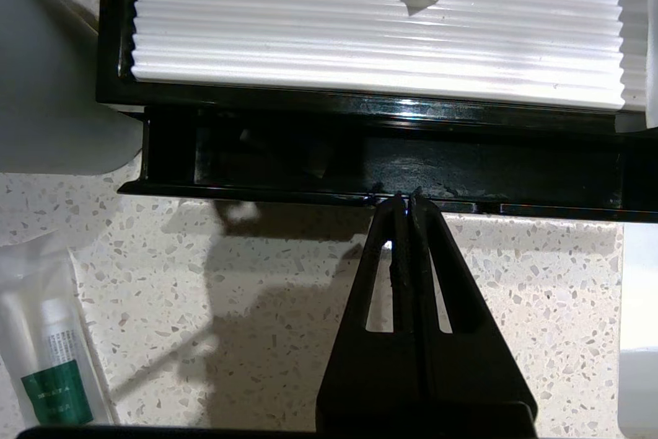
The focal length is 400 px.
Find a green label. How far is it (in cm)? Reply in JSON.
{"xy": [54, 385], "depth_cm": 17.3}
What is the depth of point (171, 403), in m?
0.189
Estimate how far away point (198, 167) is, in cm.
17.3
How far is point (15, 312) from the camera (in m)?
0.176
